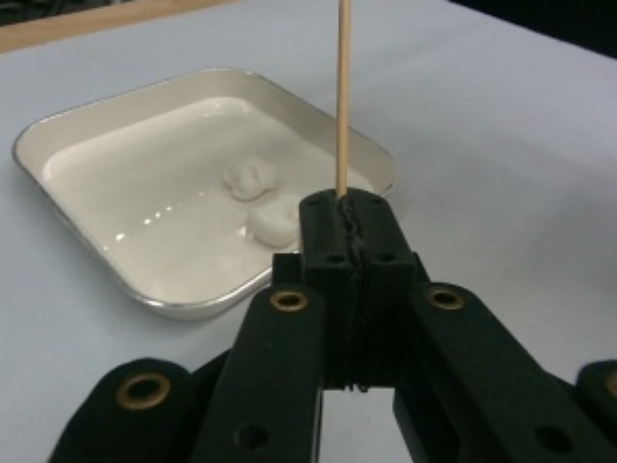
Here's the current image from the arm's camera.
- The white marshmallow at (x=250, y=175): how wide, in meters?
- about 0.026 m
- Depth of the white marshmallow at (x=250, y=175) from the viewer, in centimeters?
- about 23.1 cm
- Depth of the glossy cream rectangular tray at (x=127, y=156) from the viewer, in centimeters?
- about 24.5 cm
